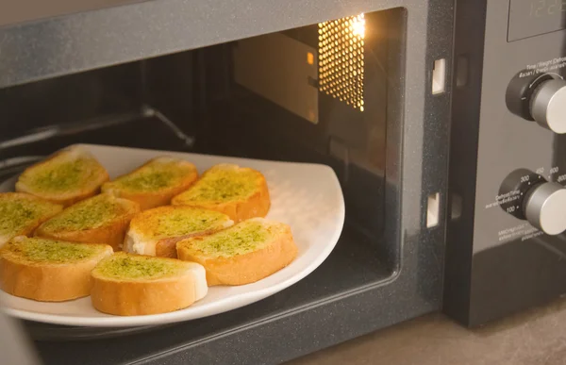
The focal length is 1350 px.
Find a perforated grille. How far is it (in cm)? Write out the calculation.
Location: (342, 59)
Endpoints: (341, 19), (344, 102)
Apparent size = √((344 - 341)² + (102 - 19)²) = 83 px
True size ≈ 6.2 cm
Depth = focal length × true size / apparent size = 1350 × 6.2 / 83 = 100.8 cm
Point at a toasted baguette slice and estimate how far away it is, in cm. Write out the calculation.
Location: (241, 252)
Endpoints: (180, 258), (294, 244)
Apparent size = √((294 - 180)² + (258 - 244)²) = 115 px
True size ≈ 8.1 cm
Depth = focal length × true size / apparent size = 1350 × 8.1 / 115 = 95.1 cm
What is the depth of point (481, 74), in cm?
93.3
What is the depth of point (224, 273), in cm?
93.5
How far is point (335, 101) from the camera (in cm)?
102.1
